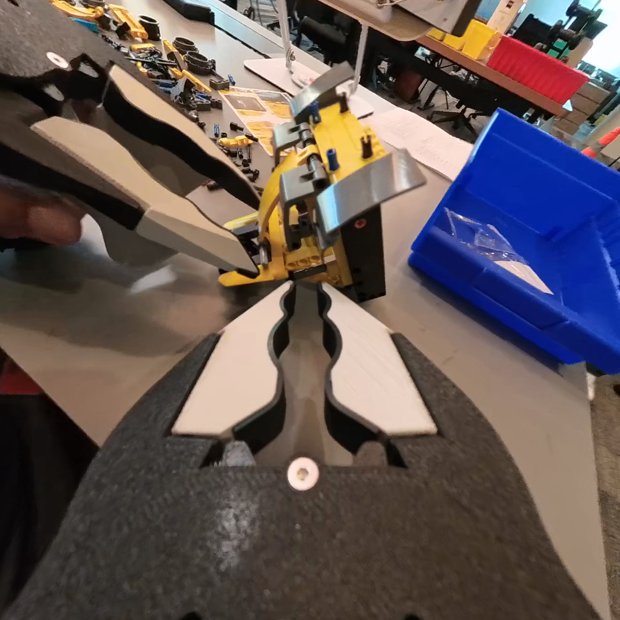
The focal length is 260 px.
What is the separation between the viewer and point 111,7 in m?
0.398

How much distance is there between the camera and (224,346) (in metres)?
0.090

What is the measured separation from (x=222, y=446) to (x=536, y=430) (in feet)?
0.830

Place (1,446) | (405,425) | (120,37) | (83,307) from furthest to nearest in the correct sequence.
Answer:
(120,37) → (1,446) → (83,307) → (405,425)

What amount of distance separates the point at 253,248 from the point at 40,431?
235 millimetres

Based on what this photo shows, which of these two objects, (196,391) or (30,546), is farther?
(30,546)

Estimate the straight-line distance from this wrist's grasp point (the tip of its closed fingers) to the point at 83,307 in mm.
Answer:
142

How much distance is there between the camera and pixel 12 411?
0.211m

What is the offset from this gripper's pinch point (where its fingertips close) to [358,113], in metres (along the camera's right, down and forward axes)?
(0.090, -0.352, 0.333)

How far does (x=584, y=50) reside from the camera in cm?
255.4

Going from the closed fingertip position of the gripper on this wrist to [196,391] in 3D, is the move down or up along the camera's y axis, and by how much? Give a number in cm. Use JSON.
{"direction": "down", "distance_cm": 3.8}

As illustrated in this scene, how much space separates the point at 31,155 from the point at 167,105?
91 millimetres

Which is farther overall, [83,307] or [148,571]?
[83,307]

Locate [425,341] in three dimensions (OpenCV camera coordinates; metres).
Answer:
(0.100, 0.027, 0.226)

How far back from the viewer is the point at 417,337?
0.225 metres

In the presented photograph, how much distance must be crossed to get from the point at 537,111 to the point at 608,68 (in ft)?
18.648

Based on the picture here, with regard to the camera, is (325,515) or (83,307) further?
(83,307)

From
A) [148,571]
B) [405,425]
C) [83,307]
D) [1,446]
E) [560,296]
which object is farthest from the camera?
[560,296]

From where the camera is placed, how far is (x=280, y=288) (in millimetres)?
124

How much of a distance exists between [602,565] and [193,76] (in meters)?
0.662

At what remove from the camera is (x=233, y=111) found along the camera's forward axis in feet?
1.185

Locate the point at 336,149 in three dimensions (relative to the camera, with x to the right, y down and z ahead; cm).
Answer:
(1.3, -7.9, 12.8)

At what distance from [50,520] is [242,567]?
0.252 metres

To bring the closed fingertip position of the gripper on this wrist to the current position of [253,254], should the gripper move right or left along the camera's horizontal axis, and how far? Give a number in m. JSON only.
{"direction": "left", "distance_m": 0.040}

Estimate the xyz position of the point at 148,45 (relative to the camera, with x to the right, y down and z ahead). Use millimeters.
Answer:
(-238, -391, 384)

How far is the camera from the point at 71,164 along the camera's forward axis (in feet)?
0.311

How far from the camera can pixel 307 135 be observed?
13.8 centimetres
